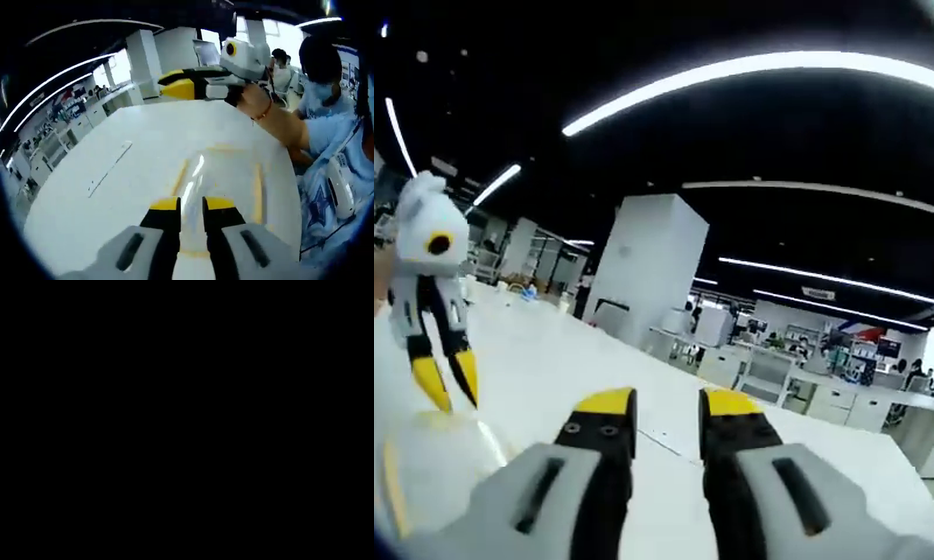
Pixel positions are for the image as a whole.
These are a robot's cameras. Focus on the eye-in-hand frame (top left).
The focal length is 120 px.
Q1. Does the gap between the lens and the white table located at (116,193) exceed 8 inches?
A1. Yes

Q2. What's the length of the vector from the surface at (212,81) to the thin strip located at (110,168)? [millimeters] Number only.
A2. 435

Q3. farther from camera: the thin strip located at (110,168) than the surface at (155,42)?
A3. No

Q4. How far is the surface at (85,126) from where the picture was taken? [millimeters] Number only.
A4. 1608

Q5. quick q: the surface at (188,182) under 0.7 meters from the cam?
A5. Yes

